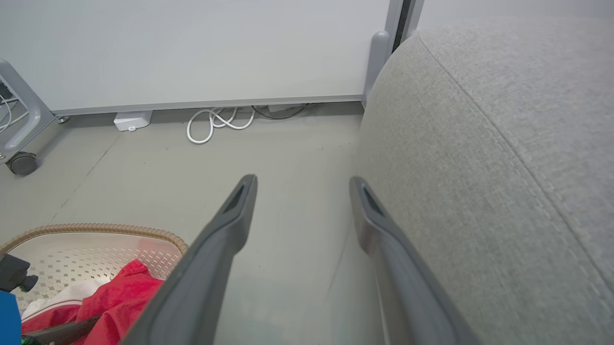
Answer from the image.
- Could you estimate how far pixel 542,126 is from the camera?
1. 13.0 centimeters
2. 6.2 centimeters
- 1
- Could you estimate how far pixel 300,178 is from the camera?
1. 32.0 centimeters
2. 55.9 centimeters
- 2
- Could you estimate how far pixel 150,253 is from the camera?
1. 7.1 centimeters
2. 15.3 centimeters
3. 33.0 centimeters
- 3
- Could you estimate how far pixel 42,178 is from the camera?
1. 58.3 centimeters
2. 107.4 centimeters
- 1
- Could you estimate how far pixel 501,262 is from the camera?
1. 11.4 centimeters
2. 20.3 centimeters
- 1
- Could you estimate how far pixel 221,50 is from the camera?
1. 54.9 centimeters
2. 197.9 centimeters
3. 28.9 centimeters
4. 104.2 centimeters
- 1
